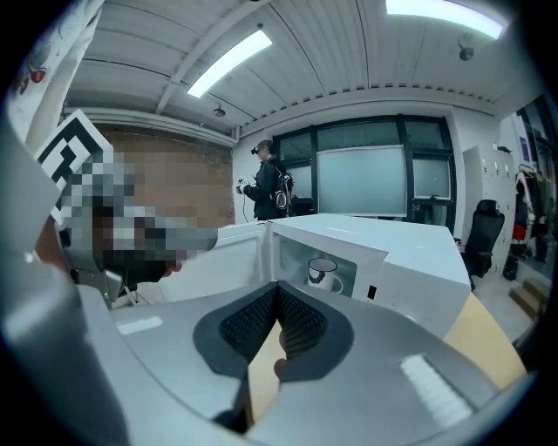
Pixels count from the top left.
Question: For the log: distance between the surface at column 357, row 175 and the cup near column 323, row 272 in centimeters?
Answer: 227 centimetres

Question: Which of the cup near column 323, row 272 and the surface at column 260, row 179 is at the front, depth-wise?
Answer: the cup near column 323, row 272

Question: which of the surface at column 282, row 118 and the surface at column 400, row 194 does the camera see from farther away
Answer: the surface at column 282, row 118

